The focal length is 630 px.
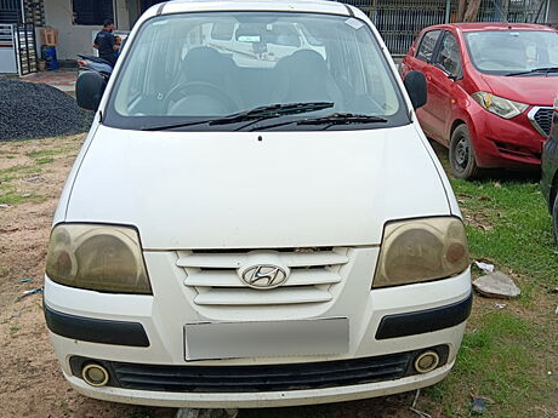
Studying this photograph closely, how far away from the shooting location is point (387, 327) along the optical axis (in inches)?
88.7

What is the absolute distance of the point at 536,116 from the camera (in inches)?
230

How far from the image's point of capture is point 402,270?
90.8 inches

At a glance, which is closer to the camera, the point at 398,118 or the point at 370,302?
the point at 370,302

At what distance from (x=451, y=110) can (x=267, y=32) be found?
3.68 metres

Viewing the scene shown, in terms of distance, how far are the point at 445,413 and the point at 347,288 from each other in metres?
0.93

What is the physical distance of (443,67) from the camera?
23.6 ft

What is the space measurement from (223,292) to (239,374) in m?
0.31

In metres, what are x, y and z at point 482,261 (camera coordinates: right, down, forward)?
(1.43, 0.37, 4.39)

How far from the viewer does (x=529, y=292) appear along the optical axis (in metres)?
3.92

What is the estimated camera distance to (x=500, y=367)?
3073mm

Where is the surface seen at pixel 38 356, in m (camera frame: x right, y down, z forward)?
(-1.24, 0.76, 3.24)

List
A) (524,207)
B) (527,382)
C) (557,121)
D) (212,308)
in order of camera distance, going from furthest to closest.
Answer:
(524,207) > (557,121) > (527,382) > (212,308)

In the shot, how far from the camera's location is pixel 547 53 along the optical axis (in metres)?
6.81

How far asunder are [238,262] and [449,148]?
17.0 feet

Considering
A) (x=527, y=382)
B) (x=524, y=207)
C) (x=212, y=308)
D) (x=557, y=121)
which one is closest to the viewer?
(x=212, y=308)

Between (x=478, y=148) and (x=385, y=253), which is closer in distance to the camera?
(x=385, y=253)

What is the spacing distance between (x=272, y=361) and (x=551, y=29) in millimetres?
6481

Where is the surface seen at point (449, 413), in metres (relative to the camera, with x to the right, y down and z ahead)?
(0.75, 0.90, 2.73)

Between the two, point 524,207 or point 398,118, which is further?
point 524,207

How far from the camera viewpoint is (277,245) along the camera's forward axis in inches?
87.5

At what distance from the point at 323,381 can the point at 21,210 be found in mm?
4287

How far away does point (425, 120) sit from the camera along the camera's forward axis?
25.2 feet
